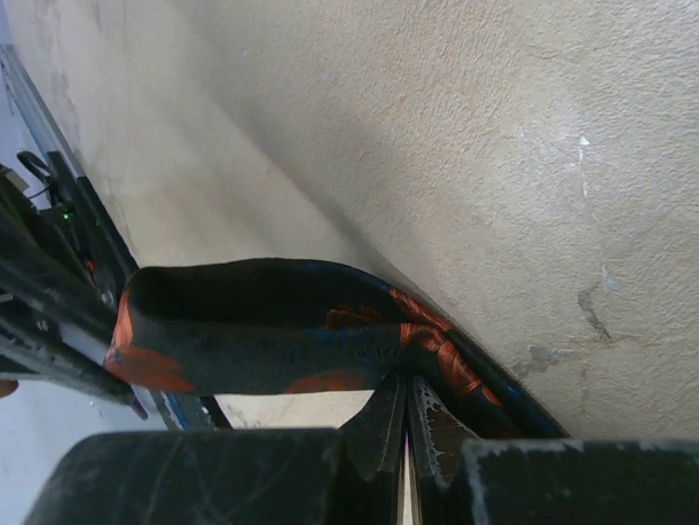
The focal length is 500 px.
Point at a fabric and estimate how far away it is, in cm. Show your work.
Pixel: (256, 327)
Endpoints: (120, 308), (460, 357)
Size in pixels = sqrt((460 - 120)**2 + (357 - 308)**2) = 344 px
Real size ~ 8.4 cm
Distance = focal length * real size / size in pixels = 500 * 8.4 / 344 = 12.2 cm
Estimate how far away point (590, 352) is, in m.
0.108
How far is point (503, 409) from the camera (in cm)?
12.6
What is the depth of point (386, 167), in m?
0.142
